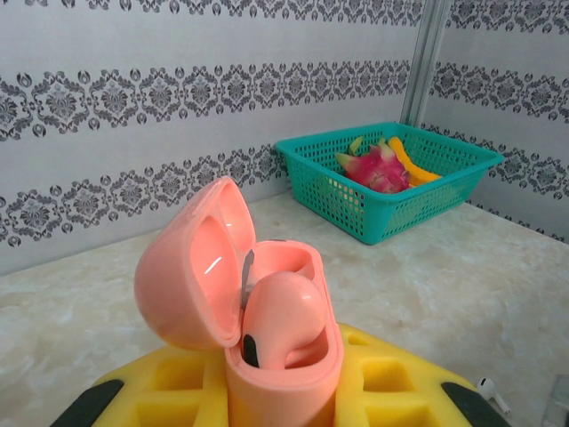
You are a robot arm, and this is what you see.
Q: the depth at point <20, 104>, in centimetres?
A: approx. 38.5 cm
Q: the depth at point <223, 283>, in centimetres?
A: approx. 7.3 cm
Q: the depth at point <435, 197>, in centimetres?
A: approx. 56.3 cm
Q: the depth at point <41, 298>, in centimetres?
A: approx. 41.1 cm
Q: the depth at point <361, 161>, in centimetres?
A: approx. 60.1 cm
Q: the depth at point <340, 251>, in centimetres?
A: approx. 52.5 cm
